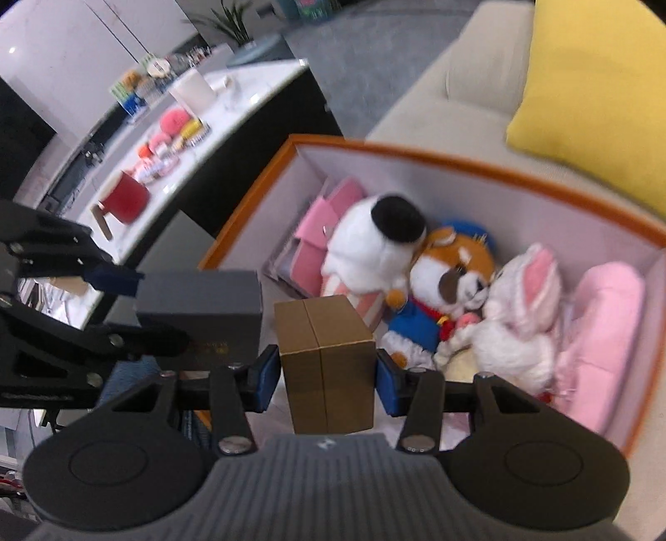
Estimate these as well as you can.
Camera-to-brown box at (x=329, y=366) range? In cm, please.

11.8cm

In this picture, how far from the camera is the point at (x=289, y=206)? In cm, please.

27.9cm

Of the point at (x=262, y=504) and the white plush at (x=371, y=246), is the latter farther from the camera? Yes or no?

yes

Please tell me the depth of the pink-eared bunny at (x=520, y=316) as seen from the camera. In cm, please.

14.6cm

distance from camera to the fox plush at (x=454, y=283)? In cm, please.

19.9cm

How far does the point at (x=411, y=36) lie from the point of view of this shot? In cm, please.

130.6cm

